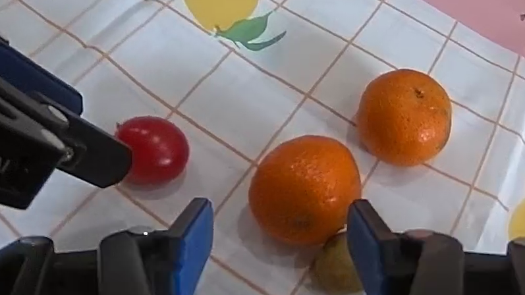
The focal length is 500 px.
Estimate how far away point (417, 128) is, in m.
0.216
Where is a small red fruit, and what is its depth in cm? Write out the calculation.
Pixel: (159, 147)
Edge pixels: (146, 116), (162, 184)
Span in pixels = sqrt((162 - 146)^2 + (184 - 116)^2) = 70 px
Physical span ≈ 3.1 cm
Distance = focal length * physical span / span in pixels = 500 * 3.1 / 70 = 22.1 cm
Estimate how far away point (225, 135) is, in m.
0.238
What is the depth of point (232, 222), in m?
0.213
